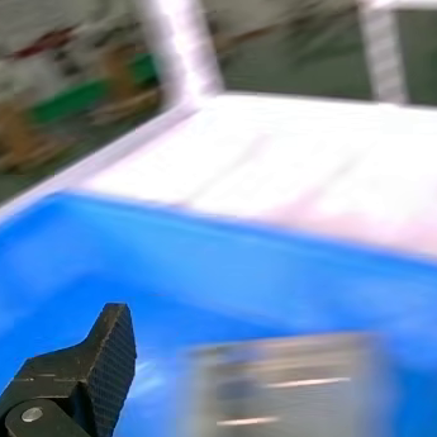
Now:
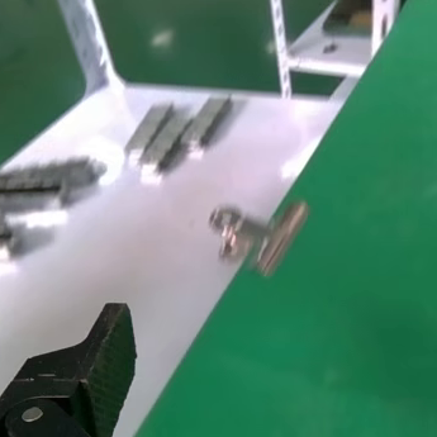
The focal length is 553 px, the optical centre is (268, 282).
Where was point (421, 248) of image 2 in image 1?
out of view
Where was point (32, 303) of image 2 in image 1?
out of view
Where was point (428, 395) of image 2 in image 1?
out of view
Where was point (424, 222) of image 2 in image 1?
out of view
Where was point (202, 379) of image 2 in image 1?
out of view
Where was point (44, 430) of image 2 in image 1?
on the gripper
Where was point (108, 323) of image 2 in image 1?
on the gripper
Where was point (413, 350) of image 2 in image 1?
out of view
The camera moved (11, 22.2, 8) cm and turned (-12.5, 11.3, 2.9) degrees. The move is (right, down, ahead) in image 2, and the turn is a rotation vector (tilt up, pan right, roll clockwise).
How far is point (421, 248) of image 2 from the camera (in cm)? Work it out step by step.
Match in image 1: out of view, so can't triangulate
Estimated depth ≈ 38.5 cm
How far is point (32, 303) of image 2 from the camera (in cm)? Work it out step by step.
Match in image 1: out of view, so can't triangulate
Estimated depth ≈ 57.2 cm
